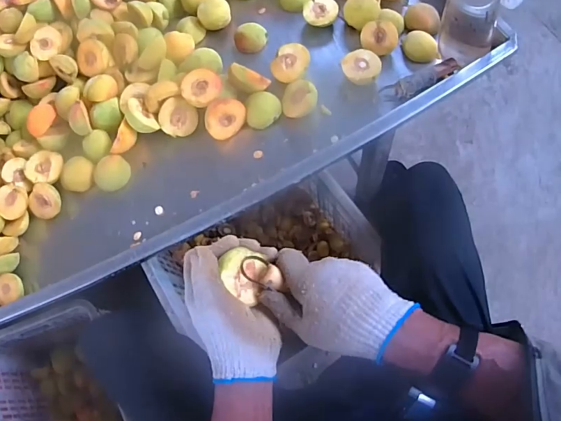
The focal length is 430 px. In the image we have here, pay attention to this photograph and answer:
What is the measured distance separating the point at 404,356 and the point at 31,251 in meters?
0.628

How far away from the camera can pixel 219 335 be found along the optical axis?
1.236 feet

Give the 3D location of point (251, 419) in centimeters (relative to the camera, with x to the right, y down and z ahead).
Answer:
(-2.0, 20.4, 38.4)

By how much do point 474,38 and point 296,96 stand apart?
1.016ft

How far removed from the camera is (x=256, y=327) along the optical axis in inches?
15.67

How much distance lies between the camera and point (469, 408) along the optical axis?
0.362m

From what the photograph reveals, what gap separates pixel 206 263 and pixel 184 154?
321 mm

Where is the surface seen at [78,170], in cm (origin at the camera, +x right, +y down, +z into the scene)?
(-33.9, -6.2, 66.7)

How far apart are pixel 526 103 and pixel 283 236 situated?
83.3cm

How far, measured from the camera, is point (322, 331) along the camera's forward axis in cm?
39.1

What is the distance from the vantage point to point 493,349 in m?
0.362

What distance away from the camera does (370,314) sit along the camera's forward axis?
382 mm

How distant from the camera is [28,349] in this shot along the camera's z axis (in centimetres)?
90.7

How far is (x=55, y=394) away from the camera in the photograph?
883 mm

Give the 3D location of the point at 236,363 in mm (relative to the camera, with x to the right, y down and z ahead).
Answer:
(-35, 142, 378)

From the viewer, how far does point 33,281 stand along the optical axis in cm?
65.8
